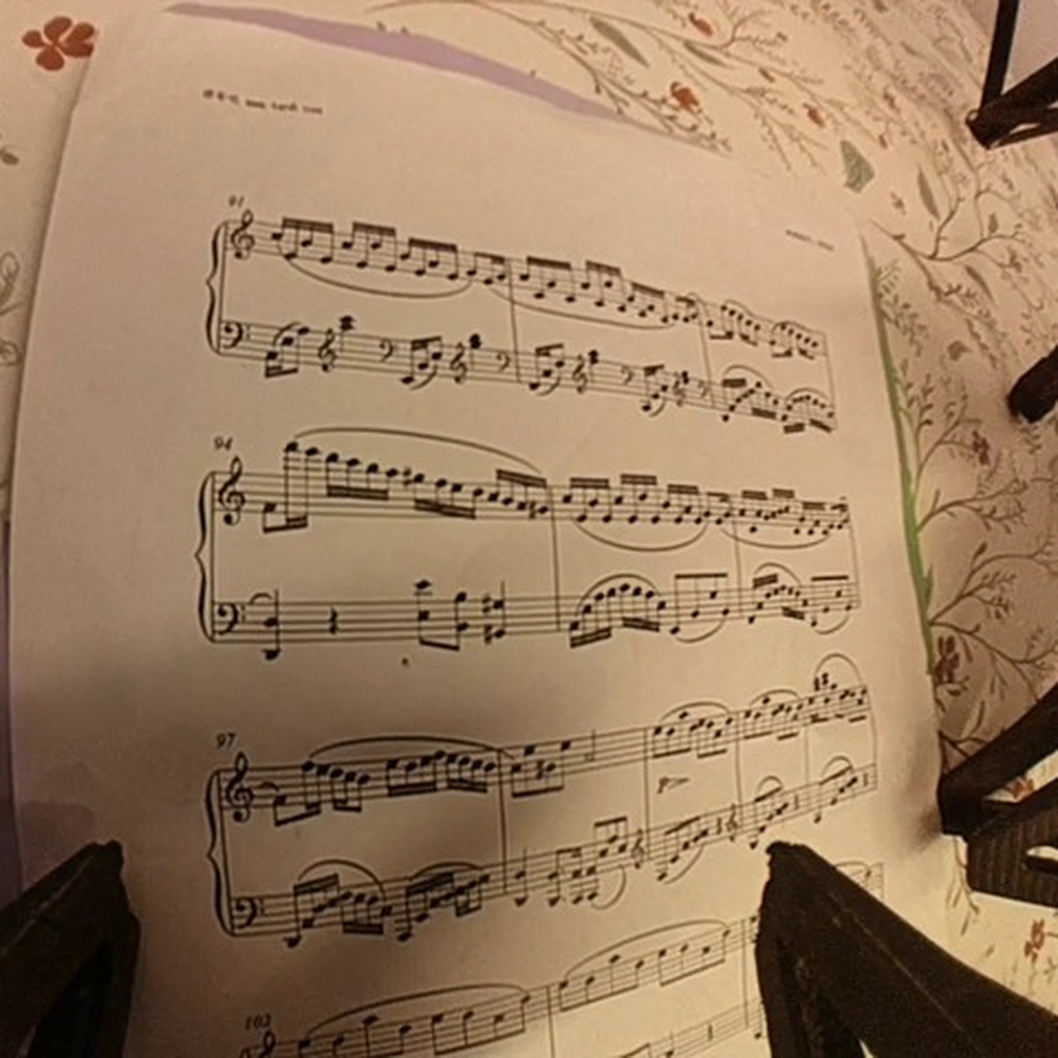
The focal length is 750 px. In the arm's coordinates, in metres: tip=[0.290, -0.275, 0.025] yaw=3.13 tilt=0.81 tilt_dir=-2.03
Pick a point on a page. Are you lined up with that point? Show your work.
Page: pixel (466, 596)
Where the gripper would land if it went straight down: (393, 871)
Error right in the picture ~ 0.012 m
Error up in the picture ~ 0.046 m
Picture right, in the arm's axes = (cos(yaw), sin(yaw)) = (cos(3.13), sin(3.13)) = (-1.000, 0.012)
Picture up, in the arm's axes = (-sin(yaw), cos(yaw)) = (-0.012, -1.000)
Move = error right * picture right + error up * picture up = 0.012 * (-1.000, 0.012) + 0.046 * (-0.012, -1.000) = (-0.013, -0.046) m
Target = tip + move = (0.290, -0.275) + (-0.013, -0.046) = (0.277, -0.321) m
Length of the move = sqrt((-0.013)**2 + (-0.046)**2) = 0.048 m
Lined up (within 0.02 m)? 0.048 >= 0.02, so no
